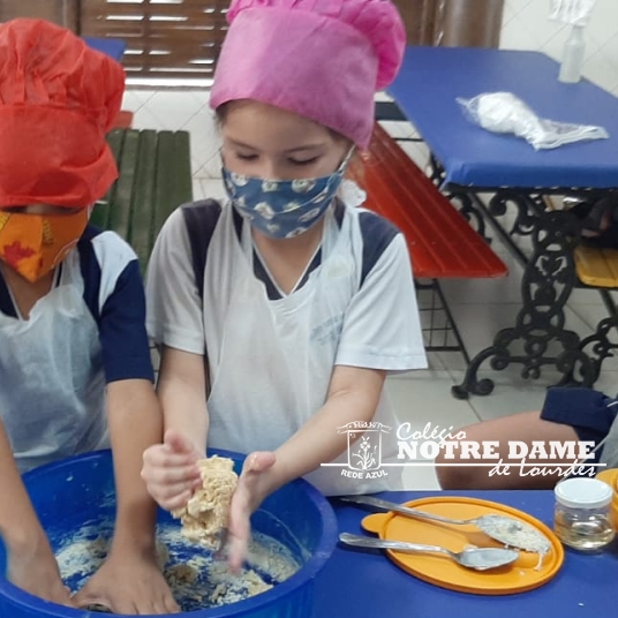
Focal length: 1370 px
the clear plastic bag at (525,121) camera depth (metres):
3.055
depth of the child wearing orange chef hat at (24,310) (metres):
1.567
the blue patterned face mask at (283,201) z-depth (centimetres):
156.7
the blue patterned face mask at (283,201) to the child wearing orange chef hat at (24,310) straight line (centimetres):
32.0
